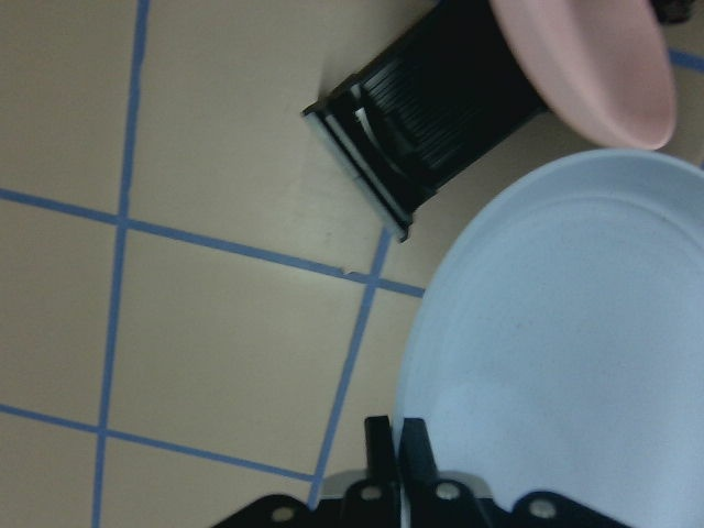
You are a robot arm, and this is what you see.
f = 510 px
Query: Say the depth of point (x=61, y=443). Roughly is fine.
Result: 22 in
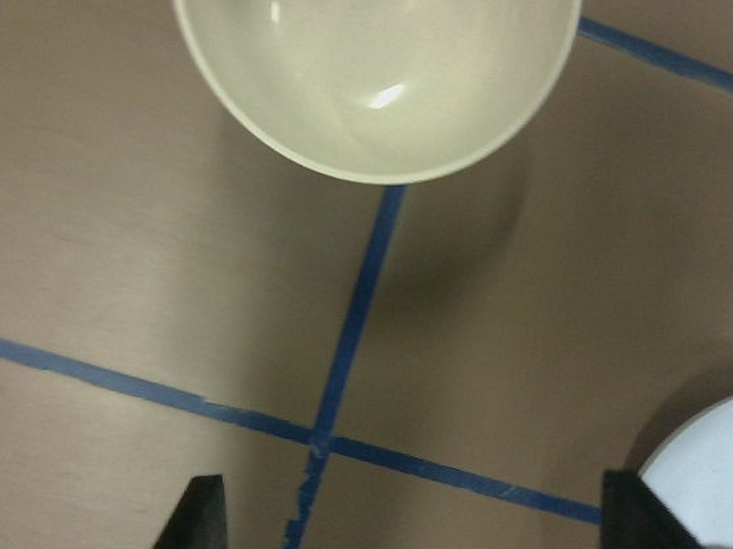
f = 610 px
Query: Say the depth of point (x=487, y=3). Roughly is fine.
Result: 11 in
